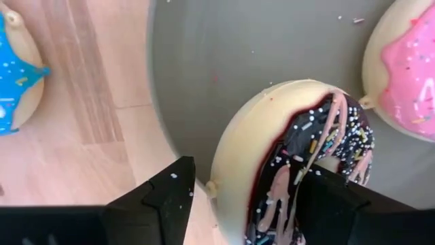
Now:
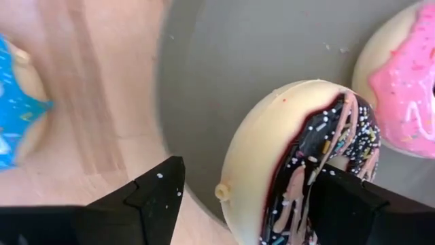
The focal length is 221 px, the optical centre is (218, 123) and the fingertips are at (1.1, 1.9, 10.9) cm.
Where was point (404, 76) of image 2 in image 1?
[423, 49]
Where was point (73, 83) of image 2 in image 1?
[69, 50]
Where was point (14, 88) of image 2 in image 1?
[7, 51]
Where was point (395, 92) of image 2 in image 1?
[410, 67]
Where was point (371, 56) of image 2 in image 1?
[388, 27]
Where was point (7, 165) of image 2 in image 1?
[5, 130]
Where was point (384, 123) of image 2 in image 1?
[394, 103]
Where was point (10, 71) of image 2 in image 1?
[2, 32]
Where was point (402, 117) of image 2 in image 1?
[416, 96]
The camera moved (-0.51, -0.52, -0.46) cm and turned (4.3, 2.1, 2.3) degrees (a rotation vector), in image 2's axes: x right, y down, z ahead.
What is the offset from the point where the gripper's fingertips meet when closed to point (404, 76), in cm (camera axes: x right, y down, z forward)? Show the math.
Same point in image 1: (423, 49)
Lens distortion: small
With the camera's turn undone = (423, 49) rotated by (-4.3, -2.1, -2.3) degrees = (401, 62)
Shift in y = 62 - 76 = -14 px
Pixels from centre = 62 - 123 = -61 px
Depth = (focal length * move down - pixels from centre * move ahead) / shift = (221 * (-0.52) - (-61) * (-0.46)) / (-14) = (-114.92 - 28.06) / (-14) = -142.98 / (-14) = 10.2 cm
Right of the camera = (x - centre x) * depth / focal length = (404 - 218) * 10.2 / 221 = 8.6 cm
Down from the camera = (y - centre y) * depth / focal length = (76 - 123) * 10.2 / 221 = -2.2 cm
Offset = (right, down, depth) - fingertips = (8.6, -2.2, 10.2) - (1.1, 1.9, 10.9) = (7.5, -4.1, -0.7) cm
Between the fingers? no
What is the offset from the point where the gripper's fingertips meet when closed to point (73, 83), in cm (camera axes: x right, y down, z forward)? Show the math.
Same point in image 1: (69, 50)
Lens distortion: small
With the camera's turn undone = (69, 50) rotated by (-4.3, -2.1, -2.3) degrees = (58, 73)
Shift in x = 58 - 73 = -15 px
Pixels from centre = 58 - 218 = -160 px
Depth = (focal length * move right - pixels from centre * move ahead) / shift = (221 * (-0.51) - (-160) * (-0.46)) / (-15) = (-112.71 - 73.6) / (-15) = -186.31 / (-15) = 12.4 cm
Right of the camera ≈ -8.3 cm
Down from the camera ≈ -2.3 cm
Offset = (right, down, depth) - fingertips = (-8.3, -2.3, 12.4) - (1.1, 1.9, 10.9) = (-9.4, -4.2, 1.5) cm
Between the fingers? no
